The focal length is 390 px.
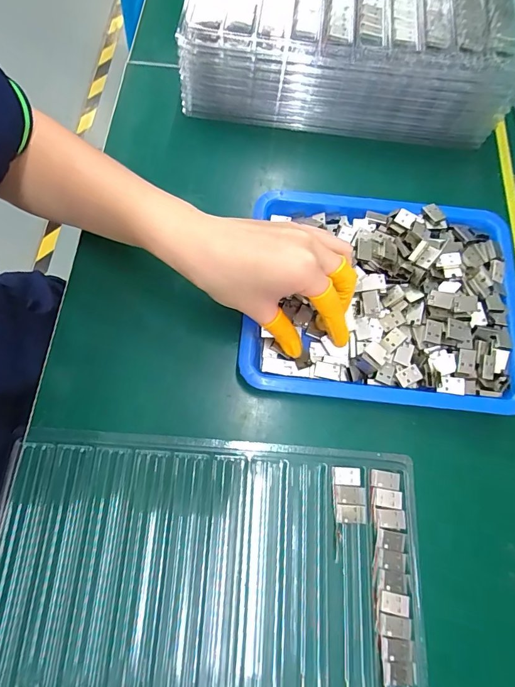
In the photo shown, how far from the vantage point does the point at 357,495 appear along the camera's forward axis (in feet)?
0.956

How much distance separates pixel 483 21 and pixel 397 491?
1.302ft

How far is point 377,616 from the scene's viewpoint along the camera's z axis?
272mm

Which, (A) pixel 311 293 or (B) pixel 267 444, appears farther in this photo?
(B) pixel 267 444

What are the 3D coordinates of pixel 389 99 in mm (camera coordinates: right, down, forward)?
(120, -224, 352)

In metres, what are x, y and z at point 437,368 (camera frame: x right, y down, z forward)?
(0.132, 0.018, 0.298)

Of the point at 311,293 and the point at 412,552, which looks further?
the point at 412,552

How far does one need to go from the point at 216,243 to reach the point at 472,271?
0.208 metres

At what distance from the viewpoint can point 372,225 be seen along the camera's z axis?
0.325m

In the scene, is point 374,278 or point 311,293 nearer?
point 311,293

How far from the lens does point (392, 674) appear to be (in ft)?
0.860

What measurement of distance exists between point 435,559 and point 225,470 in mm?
167

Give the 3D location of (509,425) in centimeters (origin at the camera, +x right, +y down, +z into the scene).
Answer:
(19.4, 6.2, 31.7)

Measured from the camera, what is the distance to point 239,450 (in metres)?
0.299

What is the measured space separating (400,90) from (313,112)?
0.256 feet

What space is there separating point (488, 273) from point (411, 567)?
0.738 feet

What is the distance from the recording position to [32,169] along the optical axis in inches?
10.58

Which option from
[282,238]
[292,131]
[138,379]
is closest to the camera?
[282,238]

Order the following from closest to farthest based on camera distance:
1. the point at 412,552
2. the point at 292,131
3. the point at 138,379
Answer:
1. the point at 412,552
2. the point at 138,379
3. the point at 292,131

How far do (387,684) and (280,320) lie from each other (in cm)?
23.7

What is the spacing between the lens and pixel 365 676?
26.4 cm

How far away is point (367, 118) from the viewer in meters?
0.370

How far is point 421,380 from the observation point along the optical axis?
0.302 metres
